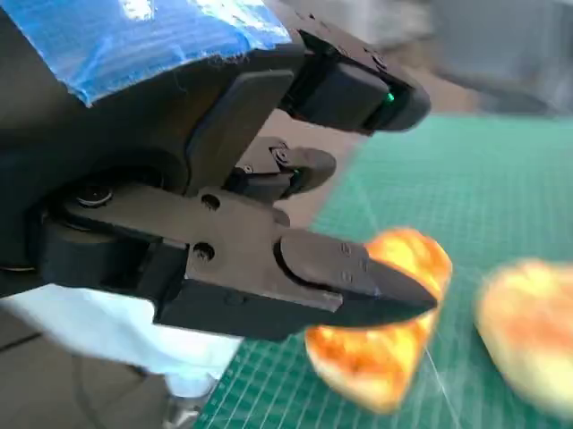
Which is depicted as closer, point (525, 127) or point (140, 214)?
point (140, 214)

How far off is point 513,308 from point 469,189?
0.164 metres

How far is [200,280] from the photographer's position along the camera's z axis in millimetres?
63

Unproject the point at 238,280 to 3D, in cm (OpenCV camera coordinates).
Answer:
(-0.9, 1.2, 6.7)

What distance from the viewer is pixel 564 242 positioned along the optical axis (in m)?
0.261

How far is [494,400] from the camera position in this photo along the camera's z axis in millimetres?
189

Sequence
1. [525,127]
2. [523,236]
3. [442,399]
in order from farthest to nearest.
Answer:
[525,127] > [523,236] > [442,399]

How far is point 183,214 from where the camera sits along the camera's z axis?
6.7cm

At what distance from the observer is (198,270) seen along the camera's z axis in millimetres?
63

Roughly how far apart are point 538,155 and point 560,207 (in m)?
0.082

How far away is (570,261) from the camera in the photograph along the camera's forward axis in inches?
9.77

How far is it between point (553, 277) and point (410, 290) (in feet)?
0.491

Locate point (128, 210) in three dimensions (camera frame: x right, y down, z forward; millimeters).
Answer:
(-28, -1, 62)

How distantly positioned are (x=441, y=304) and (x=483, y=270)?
1.83 inches

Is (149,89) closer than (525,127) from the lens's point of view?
Yes

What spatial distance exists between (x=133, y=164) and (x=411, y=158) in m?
0.358

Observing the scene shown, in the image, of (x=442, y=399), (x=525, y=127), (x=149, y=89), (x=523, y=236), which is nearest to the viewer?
(x=149, y=89)

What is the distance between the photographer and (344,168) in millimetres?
385

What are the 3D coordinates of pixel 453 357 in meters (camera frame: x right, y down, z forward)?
(0.102, 0.085, 0.210)

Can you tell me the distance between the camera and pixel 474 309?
23.2cm

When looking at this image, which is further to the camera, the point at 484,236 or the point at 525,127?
the point at 525,127

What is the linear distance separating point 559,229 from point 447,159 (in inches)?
4.93

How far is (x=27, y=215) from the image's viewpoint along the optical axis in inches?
2.26
